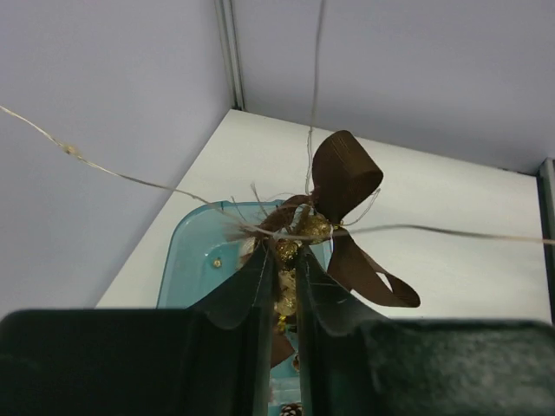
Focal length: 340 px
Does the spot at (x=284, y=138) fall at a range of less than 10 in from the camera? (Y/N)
N.

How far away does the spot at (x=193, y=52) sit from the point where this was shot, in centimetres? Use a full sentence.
The spot at (x=193, y=52) lies at roughly 65.5 cm from the camera.

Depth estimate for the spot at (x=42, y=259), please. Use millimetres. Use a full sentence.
In camera coordinates, the spot at (x=42, y=259) has a depth of 445 mm.

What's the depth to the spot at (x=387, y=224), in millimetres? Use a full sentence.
The estimated depth of the spot at (x=387, y=224) from the camera is 643 mm.

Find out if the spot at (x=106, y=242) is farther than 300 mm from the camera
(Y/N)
Y.

